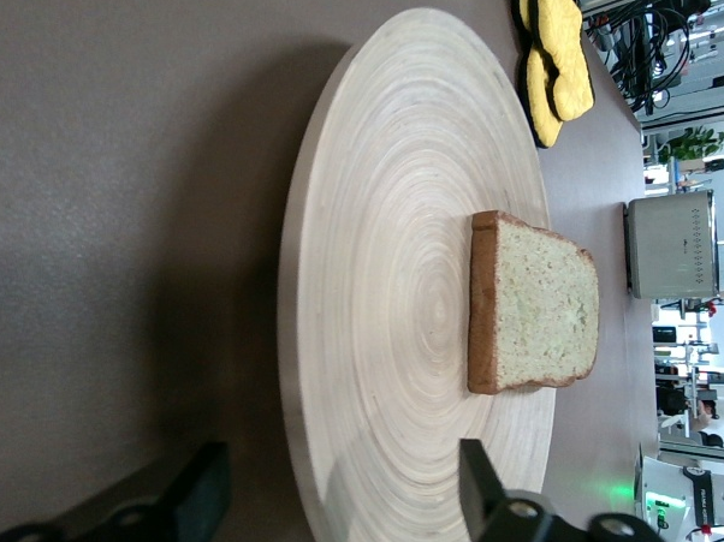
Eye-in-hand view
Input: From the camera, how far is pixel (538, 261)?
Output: 32.1 cm
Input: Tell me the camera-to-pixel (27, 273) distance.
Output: 11.5 cm
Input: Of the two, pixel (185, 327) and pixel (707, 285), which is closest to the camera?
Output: pixel (185, 327)
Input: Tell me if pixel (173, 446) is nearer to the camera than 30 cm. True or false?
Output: true
